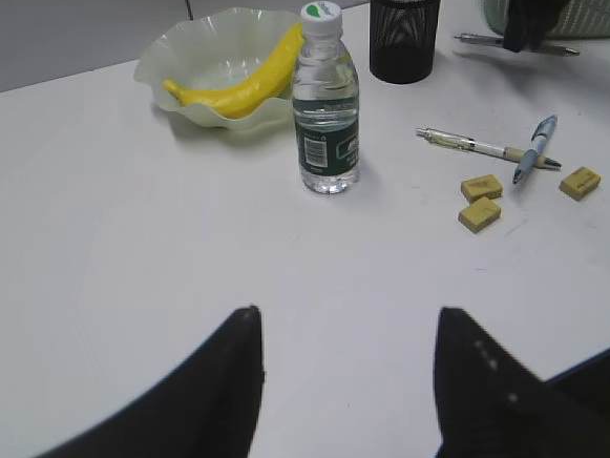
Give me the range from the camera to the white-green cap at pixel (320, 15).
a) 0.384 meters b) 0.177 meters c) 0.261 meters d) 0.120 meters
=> a)
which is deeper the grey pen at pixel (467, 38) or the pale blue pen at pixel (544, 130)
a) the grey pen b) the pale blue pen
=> a)
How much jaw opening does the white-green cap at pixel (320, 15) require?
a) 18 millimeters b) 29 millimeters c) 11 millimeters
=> b)
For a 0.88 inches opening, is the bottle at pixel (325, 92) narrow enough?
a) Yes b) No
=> b)
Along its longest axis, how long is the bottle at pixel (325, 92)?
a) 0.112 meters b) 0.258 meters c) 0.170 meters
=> c)
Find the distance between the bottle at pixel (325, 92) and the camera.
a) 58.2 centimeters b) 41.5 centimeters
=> b)
